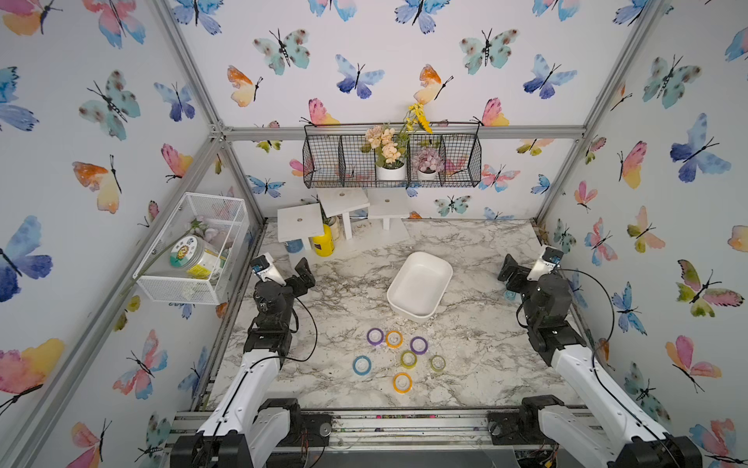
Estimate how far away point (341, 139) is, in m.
0.95
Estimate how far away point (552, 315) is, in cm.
60.1
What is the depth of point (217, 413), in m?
0.45
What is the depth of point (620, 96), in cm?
83.7
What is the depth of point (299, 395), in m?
0.81
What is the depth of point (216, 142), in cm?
91.9
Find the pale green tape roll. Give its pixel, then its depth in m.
(438, 362), 0.864 m
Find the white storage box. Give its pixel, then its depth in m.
(418, 290), 1.024 m
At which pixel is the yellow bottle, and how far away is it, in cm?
(323, 245), 104.0 cm
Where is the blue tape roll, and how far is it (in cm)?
(355, 369), 85.0 cm
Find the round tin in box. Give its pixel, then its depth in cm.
(189, 251), 64.2 cm
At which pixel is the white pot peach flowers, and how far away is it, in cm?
(388, 146), 82.2 cm
